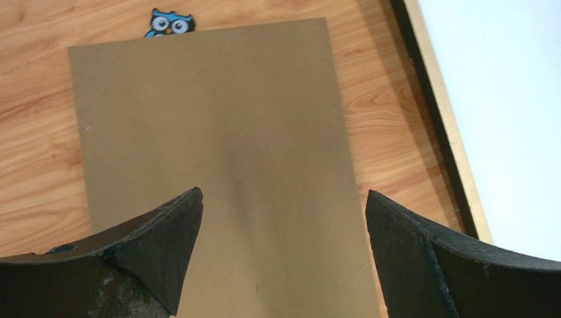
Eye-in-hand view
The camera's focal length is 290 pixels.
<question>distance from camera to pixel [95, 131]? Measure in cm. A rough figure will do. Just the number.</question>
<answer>34</answer>
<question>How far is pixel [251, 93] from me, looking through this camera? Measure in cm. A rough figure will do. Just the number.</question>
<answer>35</answer>
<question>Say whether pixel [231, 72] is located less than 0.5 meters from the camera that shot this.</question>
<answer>Yes</answer>
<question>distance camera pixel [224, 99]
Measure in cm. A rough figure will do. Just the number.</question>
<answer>35</answer>
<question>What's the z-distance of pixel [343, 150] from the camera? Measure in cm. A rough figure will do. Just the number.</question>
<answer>35</answer>
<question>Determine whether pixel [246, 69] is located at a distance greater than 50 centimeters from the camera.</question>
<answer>No</answer>
